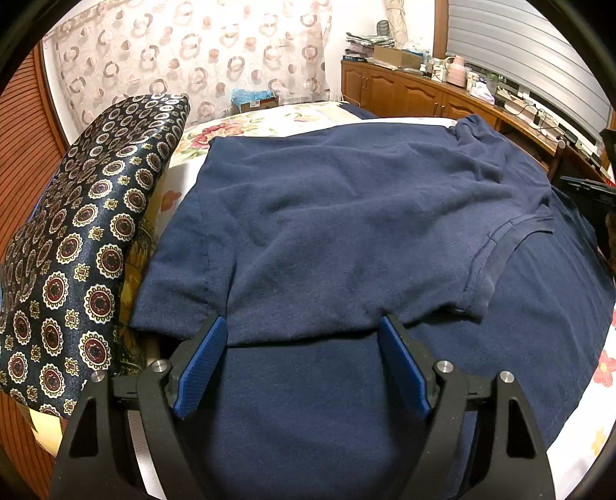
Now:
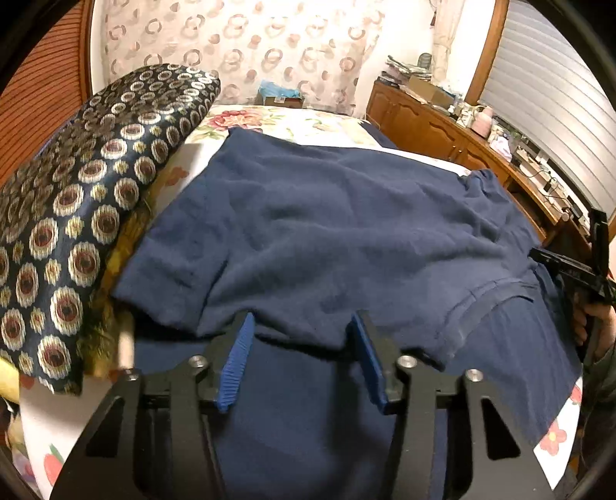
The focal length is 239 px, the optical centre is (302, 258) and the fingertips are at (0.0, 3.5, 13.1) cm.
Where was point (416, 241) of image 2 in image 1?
[421, 199]
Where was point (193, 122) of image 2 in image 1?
[171, 143]
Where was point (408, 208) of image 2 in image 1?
[405, 170]
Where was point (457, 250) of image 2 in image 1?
[464, 198]
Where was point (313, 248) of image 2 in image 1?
[319, 231]
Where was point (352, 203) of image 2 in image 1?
[348, 178]
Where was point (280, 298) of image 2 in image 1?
[297, 289]
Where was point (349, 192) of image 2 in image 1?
[342, 168]
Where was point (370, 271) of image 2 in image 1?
[382, 239]
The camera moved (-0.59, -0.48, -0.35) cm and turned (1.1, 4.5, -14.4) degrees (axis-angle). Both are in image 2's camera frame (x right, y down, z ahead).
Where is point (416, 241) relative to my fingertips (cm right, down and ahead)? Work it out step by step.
In image 1: (421, 199)
Lens distortion: too large to triangulate
Depth: about 15.8 cm
Right of the camera: about 8.3 cm
Down from the camera: about -1.2 cm
Offset = (right, down, depth) - fingertips = (8.3, -1.2, 15.8) - (0.0, 3.5, 13.1) = (8.3, -4.7, 2.7) cm
Would closing now pinch that exact spot? no
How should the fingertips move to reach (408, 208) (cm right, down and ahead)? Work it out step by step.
In image 1: (405, 170)
Lens distortion: too large to triangulate
Depth: about 18.9 cm
Right of the camera: about 9.2 cm
Down from the camera: about -4.3 cm
Offset = (right, down, depth) - fingertips = (9.2, -4.3, 18.9) - (0.0, 3.5, 13.1) = (9.2, -7.8, 5.8) cm
Would closing now pinch that exact spot? no
